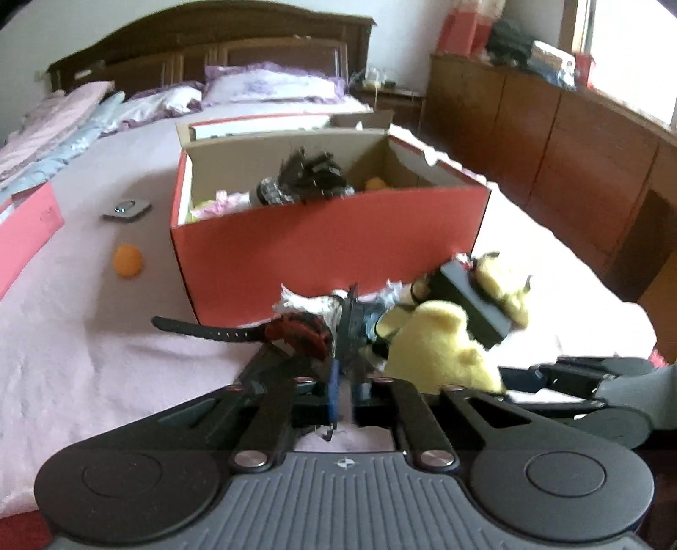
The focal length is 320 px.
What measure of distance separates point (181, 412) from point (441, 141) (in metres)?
2.148

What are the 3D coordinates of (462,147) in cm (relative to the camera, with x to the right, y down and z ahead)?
(70.3, -85.7, 167.1)

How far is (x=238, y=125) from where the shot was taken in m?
0.575

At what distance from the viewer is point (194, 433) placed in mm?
66

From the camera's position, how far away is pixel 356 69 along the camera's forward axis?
5.374 feet

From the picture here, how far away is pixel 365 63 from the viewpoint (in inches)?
63.70

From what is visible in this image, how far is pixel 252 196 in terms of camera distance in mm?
258

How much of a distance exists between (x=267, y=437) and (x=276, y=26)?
2.088 meters

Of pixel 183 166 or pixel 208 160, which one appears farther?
pixel 208 160

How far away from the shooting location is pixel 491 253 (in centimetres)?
33.6

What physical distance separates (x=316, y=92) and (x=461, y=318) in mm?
1574

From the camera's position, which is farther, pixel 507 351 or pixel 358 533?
pixel 507 351

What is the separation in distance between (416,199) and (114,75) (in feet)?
6.675

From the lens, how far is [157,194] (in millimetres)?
508

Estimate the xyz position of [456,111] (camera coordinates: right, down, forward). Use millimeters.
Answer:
(684, -1100, 1645)

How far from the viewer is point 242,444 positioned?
6.3cm

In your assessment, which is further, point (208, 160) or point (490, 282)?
point (208, 160)

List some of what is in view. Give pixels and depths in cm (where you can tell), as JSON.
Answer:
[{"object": "wooden dresser", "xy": [550, 140], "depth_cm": 108.3}, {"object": "black spiky hair clip", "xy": [311, 175], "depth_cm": 23.0}, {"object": "orange ball", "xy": [375, 183]}, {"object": "dark clear plastic case", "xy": [348, 334]}, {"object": "red box", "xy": [321, 250], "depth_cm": 28.3}, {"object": "black strap", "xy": [237, 332], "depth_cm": 27.6}]
